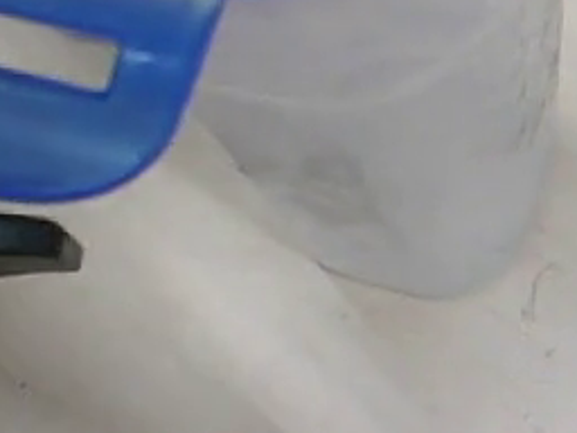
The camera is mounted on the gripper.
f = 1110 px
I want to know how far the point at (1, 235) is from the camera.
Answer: 172 mm
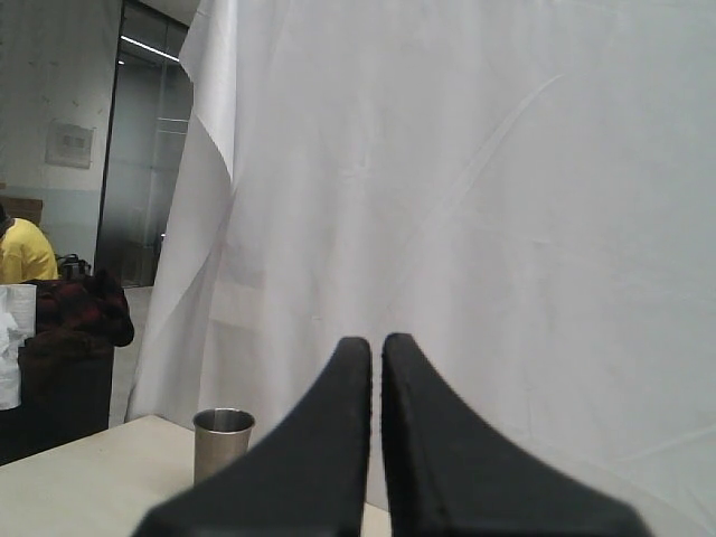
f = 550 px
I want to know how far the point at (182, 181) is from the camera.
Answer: 1011 mm
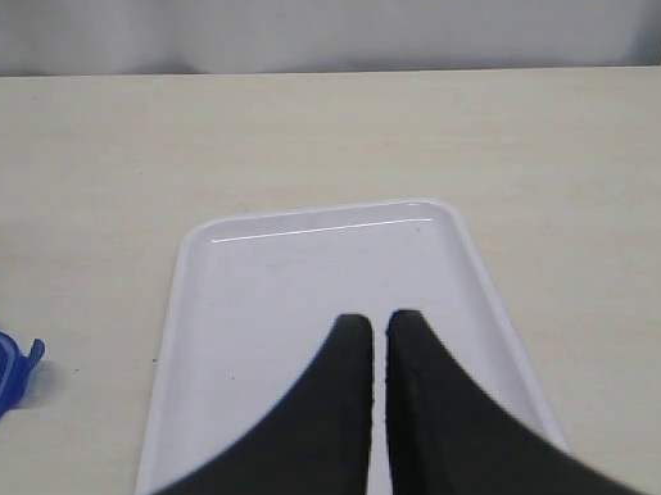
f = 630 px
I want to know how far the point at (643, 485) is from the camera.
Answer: 288 mm
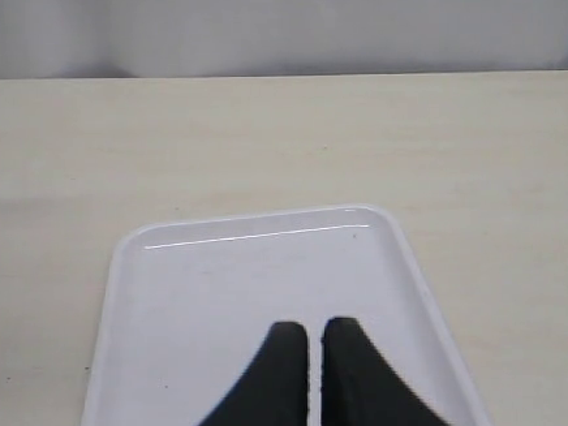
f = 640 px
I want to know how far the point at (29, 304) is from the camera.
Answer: 396 mm
